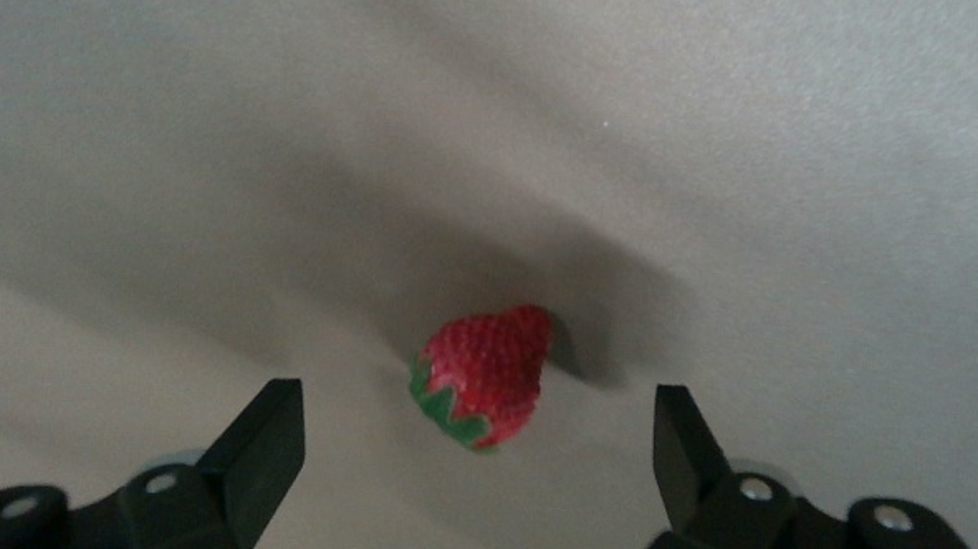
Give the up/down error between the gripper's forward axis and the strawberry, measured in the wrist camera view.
Move 0.020 m up.
